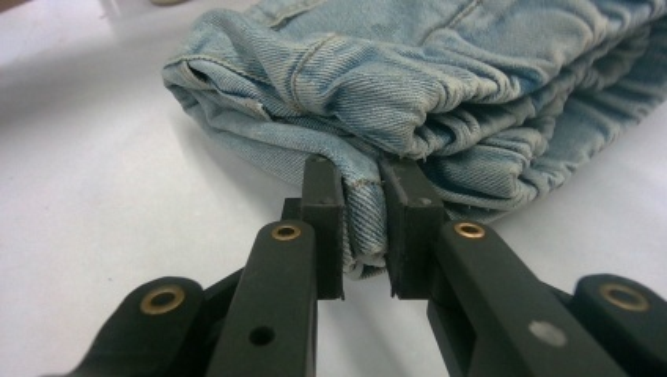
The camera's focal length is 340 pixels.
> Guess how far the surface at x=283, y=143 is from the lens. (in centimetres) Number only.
10.8
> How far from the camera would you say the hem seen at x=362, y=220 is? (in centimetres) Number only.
9.1
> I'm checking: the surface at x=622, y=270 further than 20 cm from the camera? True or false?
false
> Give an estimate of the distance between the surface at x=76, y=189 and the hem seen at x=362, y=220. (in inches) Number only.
6.5
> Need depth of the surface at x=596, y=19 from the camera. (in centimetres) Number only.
9.9
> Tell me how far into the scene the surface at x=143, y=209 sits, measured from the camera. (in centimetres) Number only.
16.1
